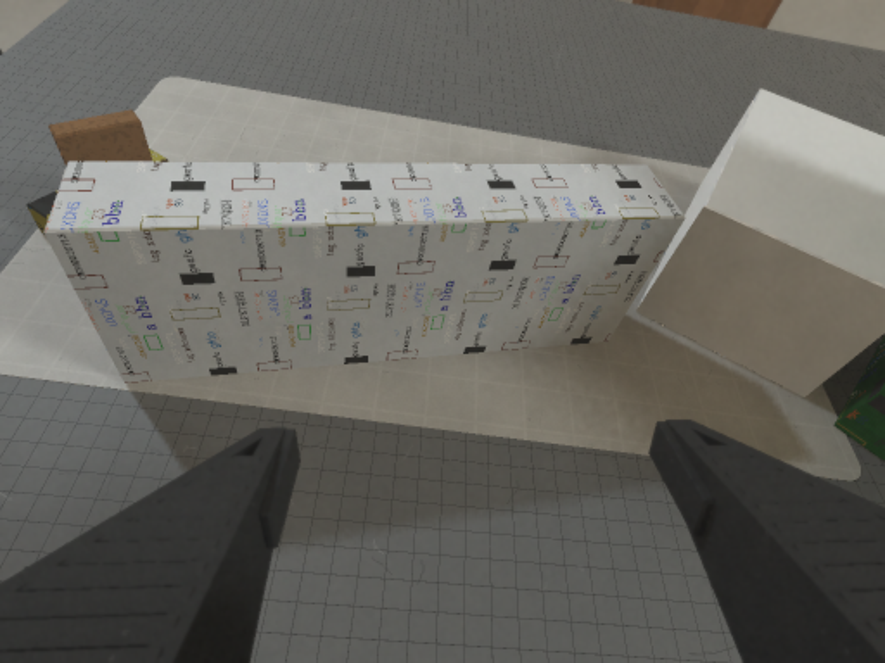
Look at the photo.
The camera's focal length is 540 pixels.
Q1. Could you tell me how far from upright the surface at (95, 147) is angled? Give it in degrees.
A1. approx. 0 deg

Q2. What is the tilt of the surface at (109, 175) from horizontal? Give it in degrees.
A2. approx. 0 deg

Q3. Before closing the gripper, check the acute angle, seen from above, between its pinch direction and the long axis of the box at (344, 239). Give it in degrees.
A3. approx. 10 deg

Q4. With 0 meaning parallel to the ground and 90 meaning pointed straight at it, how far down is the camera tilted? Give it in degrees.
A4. approx. 50 deg

